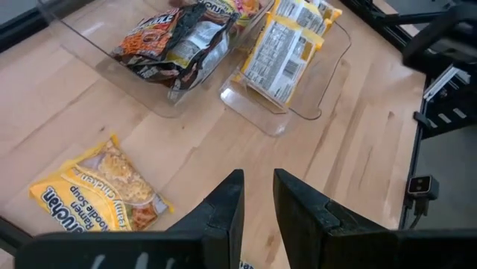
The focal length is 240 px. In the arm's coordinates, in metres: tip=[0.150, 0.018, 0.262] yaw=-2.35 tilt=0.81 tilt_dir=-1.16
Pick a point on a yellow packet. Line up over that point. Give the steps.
Yellow packet: pixel (97, 195)
Spot straight below the gripper: (179, 217)
Offset right in the image ≈ -0.105 m
Offset up in the image ≈ 0.020 m
Image right, in the arm's axes = (cos(yaw), sin(yaw)) = (cos(-2.35), sin(-2.35)) = (-0.703, -0.711)
Image up, in the arm's axes = (-sin(yaw), cos(yaw)) = (0.711, -0.703)
Move = offset right × image right + offset up × image up = -0.105 × (-0.703, -0.711) + 0.020 × (0.711, -0.703) = (0.088, 0.061) m
Target = tip + move = (0.150, 0.018) + (0.088, 0.061) = (0.238, 0.079) m
Length of the move = √(0.088² + 0.061²) = 0.107 m
Lined up before the move (within 0.02 m)? 0.107 ≥ 0.02, so no
